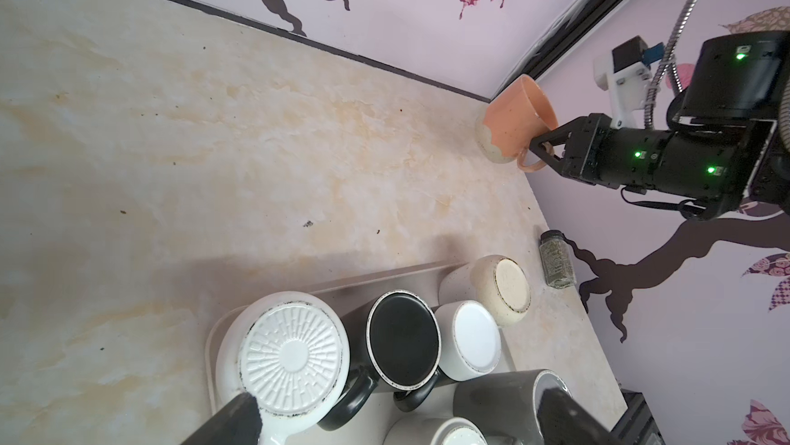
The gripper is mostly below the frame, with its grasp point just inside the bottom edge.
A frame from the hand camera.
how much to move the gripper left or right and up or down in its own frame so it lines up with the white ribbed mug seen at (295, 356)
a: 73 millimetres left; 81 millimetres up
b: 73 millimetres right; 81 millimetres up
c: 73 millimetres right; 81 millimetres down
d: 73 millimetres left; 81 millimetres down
d
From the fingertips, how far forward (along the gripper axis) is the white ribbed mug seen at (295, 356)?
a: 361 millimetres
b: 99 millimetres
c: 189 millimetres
b
